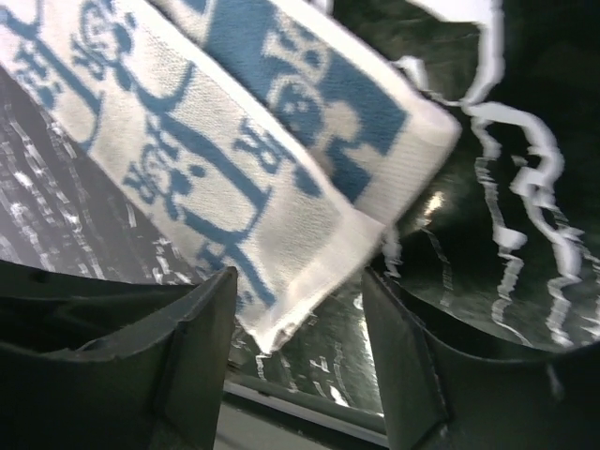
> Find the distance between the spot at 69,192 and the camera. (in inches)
11.6 in
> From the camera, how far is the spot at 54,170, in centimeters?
29.1 cm
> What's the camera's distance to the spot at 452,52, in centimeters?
9.9 cm
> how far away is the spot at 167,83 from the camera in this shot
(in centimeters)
15.8 cm
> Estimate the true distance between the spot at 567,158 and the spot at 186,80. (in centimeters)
13.8 cm
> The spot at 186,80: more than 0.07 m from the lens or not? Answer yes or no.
yes
